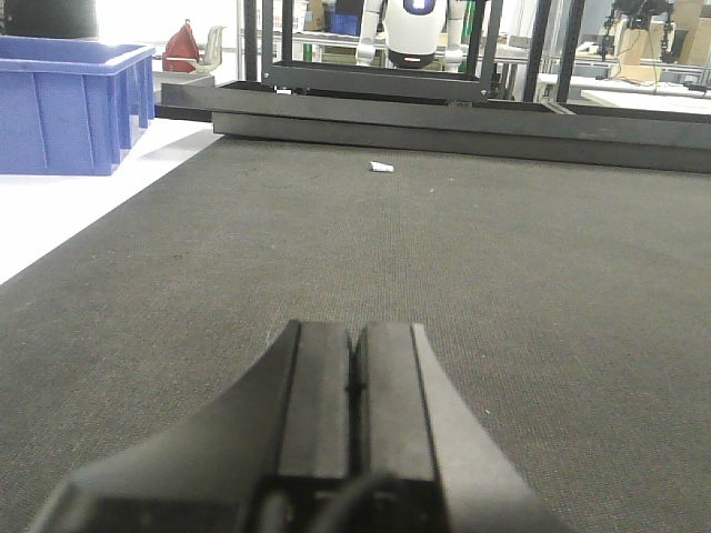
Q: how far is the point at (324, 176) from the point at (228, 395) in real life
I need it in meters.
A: 0.713 m
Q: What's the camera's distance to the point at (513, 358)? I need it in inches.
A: 15.2 in
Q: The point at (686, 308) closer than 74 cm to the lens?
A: yes
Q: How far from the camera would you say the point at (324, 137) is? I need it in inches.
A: 38.3 in
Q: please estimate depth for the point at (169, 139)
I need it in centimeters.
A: 113.0 cm
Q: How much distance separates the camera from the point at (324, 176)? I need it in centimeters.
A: 79.3 cm
